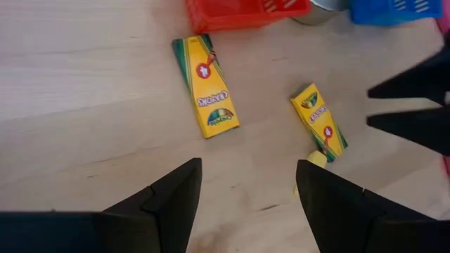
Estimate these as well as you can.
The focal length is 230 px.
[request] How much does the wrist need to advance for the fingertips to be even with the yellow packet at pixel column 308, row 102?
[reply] About 172 millimeters, forward only.
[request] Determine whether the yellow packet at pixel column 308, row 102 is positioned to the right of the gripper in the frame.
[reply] Yes
